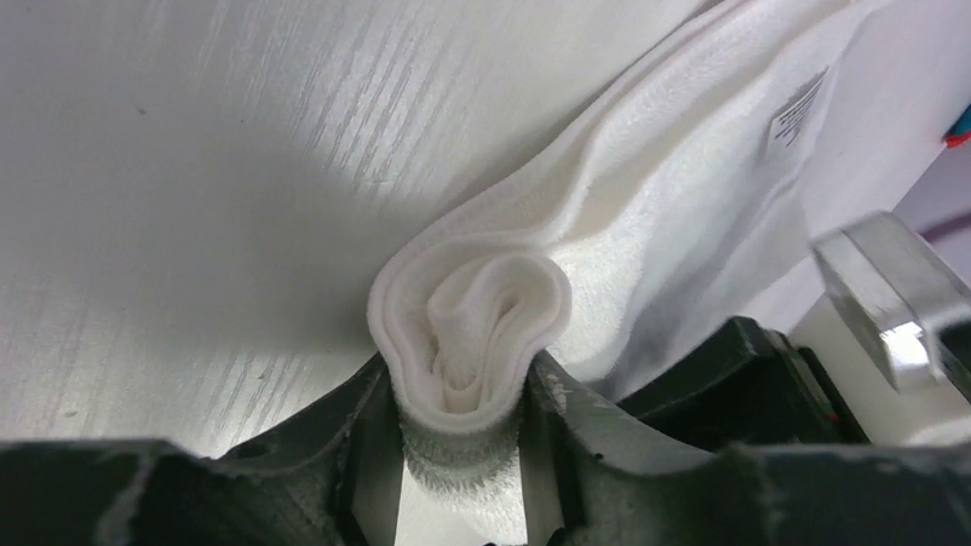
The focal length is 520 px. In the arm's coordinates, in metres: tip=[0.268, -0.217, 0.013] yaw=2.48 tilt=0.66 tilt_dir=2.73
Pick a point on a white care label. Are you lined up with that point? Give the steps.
White care label: at (787, 124)
Going straight down, the gripper lands at: (440, 324)
Offset right in the picture ≈ 0.175 m
Offset up in the picture ≈ 0.015 m
Picture right, in the arm's axes = (cos(yaw), sin(yaw)) = (cos(2.48), sin(2.48)) = (-0.789, 0.614)
Picture up, in the arm's axes = (-sin(yaw), cos(yaw)) = (-0.614, -0.789)
Move = offset right × picture right + offset up × picture up = 0.175 × (-0.789, 0.614) + 0.015 × (-0.614, -0.789) = (-0.147, 0.096) m
Target = tip + move = (0.268, -0.217) + (-0.147, 0.096) = (0.121, -0.121) m
Distance to move = √((-0.147)² + 0.096²) = 0.176 m
Lined up (within 0.02 m)? 0.176 ≥ 0.02, so no
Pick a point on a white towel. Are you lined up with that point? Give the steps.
White towel: at (605, 254)
Going straight down, the gripper lands at: (440, 324)
Offset right in the picture ≈ 0.049 m
Offset up in the picture ≈ 0.014 m
Picture right, in the arm's axes = (cos(yaw), sin(yaw)) = (cos(2.48), sin(2.48)) = (-0.789, 0.614)
Picture up, in the arm's axes = (-sin(yaw), cos(yaw)) = (-0.614, -0.789)
Move = offset right × picture right + offset up × picture up = 0.049 × (-0.789, 0.614) + 0.014 × (-0.614, -0.789) = (-0.047, 0.019) m
Target = tip + move = (0.268, -0.217) + (-0.047, 0.019) = (0.221, -0.198) m
Distance to move = √((-0.047)² + 0.019²) = 0.051 m
Lined up (within 0.02 m)? 0.051 ≥ 0.02, so no
